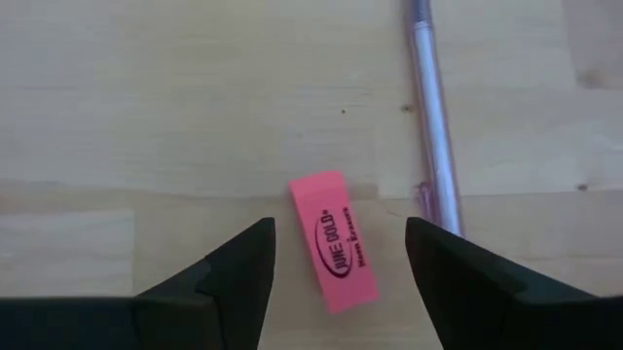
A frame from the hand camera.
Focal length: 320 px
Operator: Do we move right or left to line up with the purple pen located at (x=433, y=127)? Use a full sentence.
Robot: To line up with the purple pen located at (x=433, y=127), the gripper must shift right.
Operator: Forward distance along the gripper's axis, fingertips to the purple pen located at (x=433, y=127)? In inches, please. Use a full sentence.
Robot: In the gripper's forward direction, the gap from the tips to the purple pen located at (x=433, y=127) measures 1.1 inches.
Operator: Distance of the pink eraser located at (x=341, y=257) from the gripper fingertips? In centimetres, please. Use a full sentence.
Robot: The separation between the fingertips and the pink eraser located at (x=341, y=257) measures 1.1 centimetres.
